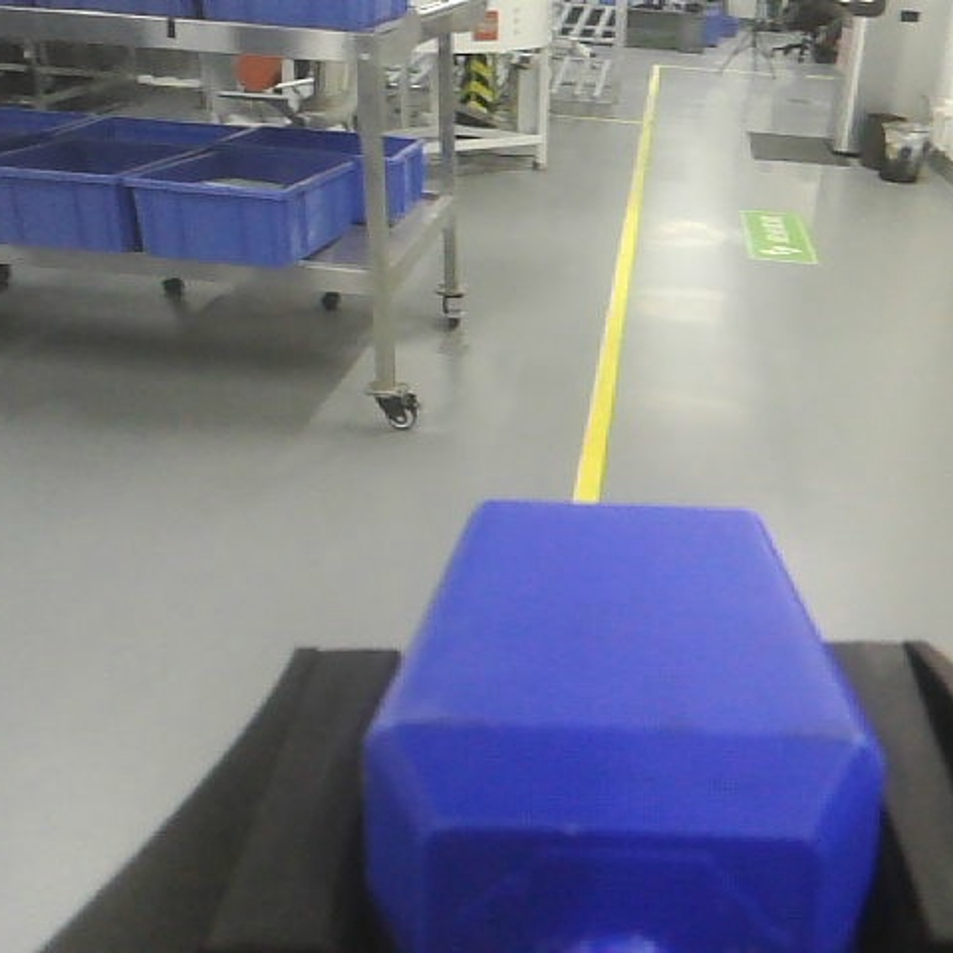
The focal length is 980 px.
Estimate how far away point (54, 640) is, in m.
1.599
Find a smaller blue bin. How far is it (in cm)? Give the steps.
Pixel: (235, 203)
Edge pixels: (137, 206), (350, 206)
Size in the image = 350 - 137 = 213 px
Real size ≈ 47.7 cm
Depth = focal length · real size / size in the image = 980 · 47.7 / 213 = 219.5 cm
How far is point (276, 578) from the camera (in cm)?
177.1
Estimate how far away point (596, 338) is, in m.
2.885
